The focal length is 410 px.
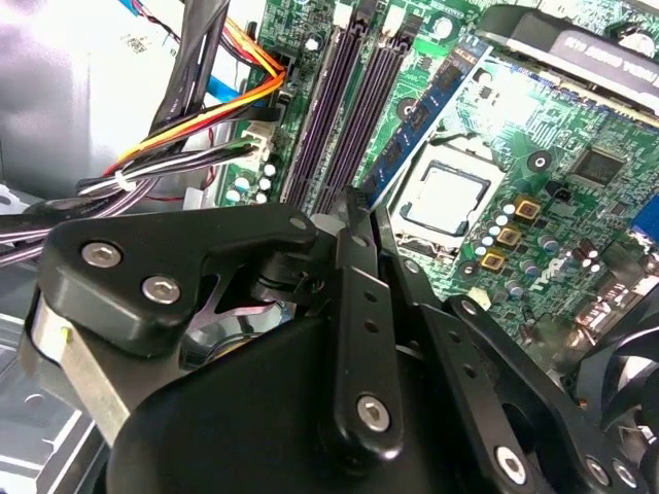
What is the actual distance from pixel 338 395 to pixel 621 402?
0.638 feet

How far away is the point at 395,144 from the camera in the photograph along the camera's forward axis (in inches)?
6.09

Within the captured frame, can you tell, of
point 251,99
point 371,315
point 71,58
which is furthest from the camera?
point 71,58

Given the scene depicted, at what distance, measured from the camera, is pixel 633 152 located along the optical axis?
20.7cm

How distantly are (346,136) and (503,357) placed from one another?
0.457 feet

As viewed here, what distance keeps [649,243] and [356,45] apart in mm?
193

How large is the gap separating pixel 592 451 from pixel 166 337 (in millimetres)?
88

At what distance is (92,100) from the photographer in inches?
9.08

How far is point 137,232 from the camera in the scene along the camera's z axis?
8.5 centimetres

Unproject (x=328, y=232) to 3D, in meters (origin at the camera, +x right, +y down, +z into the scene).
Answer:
(0.000, -0.004, 0.134)

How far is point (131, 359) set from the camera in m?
0.07

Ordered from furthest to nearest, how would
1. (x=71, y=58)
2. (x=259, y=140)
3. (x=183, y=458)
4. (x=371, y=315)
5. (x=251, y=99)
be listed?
(x=71, y=58)
(x=259, y=140)
(x=251, y=99)
(x=371, y=315)
(x=183, y=458)

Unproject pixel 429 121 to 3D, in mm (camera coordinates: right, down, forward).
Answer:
(34, -41, 137)

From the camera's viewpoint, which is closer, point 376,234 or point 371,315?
point 371,315

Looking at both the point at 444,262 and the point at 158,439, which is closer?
the point at 158,439

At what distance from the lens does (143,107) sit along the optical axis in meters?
0.23

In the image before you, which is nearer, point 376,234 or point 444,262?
point 376,234

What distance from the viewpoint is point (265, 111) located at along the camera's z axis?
0.18 m

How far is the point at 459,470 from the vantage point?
0.223 ft

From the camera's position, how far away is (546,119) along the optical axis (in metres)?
0.20

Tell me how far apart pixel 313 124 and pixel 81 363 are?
15.9cm

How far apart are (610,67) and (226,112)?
0.441 feet

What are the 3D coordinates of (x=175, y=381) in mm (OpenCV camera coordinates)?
(-25, 23, 66)
